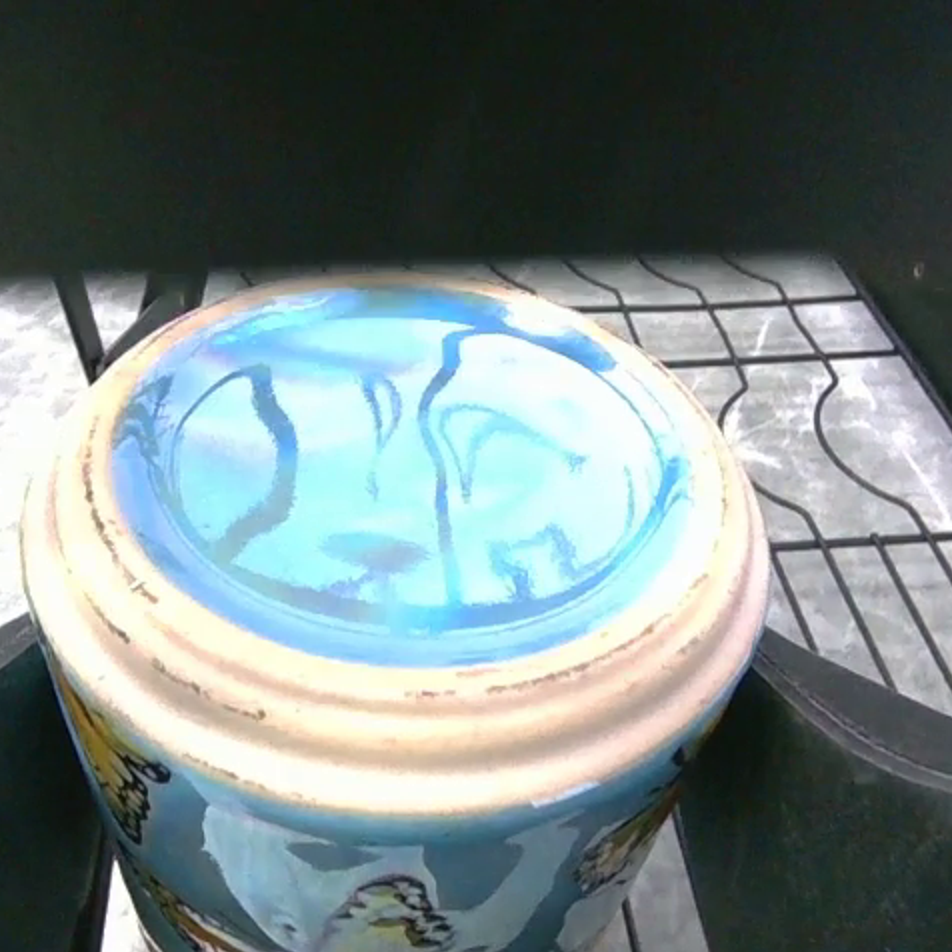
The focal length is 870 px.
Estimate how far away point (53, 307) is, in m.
0.387
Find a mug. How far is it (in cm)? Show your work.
Pixel: (395, 549)
Opposite edges: (35, 616), (763, 616)
Apparent size = 763 - 35 = 728 px
Physical size ≈ 7.2 cm
Distance from the camera = focal length * physical size / apparent size = 870 * 7.2 / 728 = 8.6 cm
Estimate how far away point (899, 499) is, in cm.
29.9
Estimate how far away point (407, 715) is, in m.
0.075
